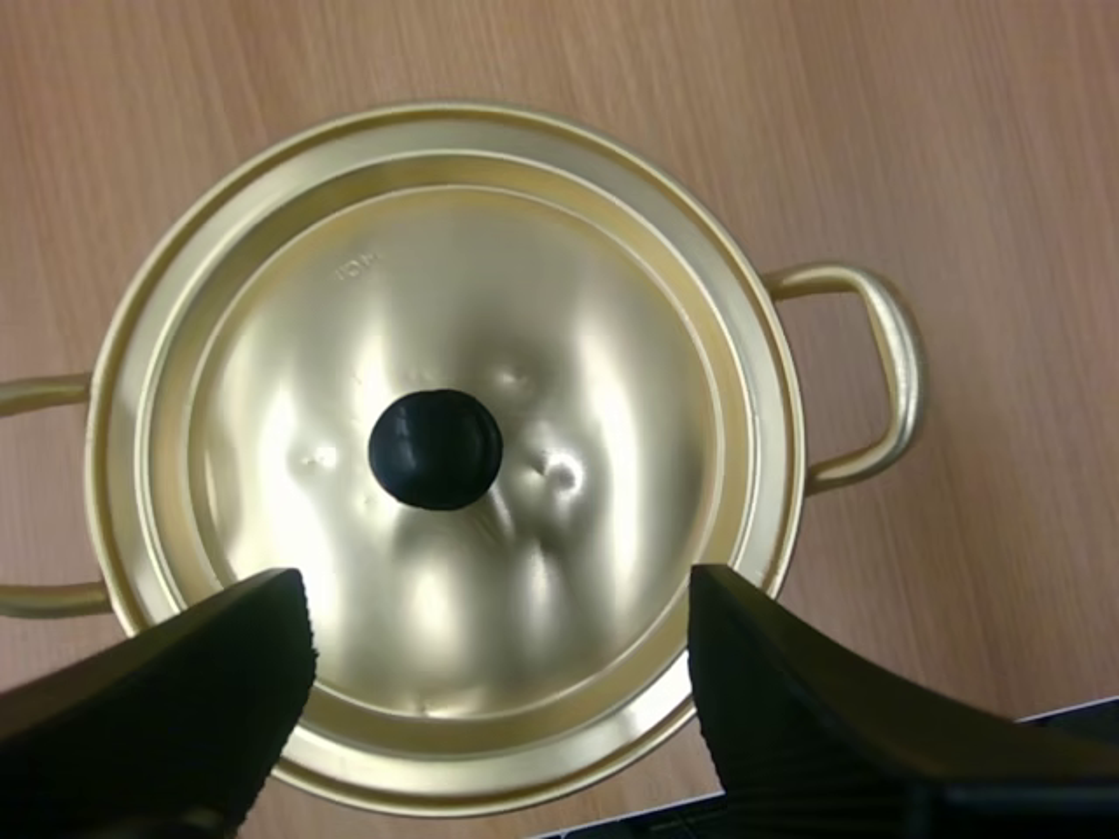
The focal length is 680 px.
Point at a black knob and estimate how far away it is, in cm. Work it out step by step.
Pixel: (437, 437)
Edge pixels: (436, 390), (436, 509)
Apparent size = 509 - 390 = 119 px
Actual size ≈ 2.7 cm
Distance from the camera = focal length × actual size / apparent size = 680 × 2.7 / 119 = 15.4 cm
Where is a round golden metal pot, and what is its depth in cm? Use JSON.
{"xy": [495, 254], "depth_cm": 17.1}
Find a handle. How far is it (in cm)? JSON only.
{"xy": [826, 278], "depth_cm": 16.3}
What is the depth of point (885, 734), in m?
0.06
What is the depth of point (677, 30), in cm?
24.7
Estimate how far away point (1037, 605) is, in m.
0.24
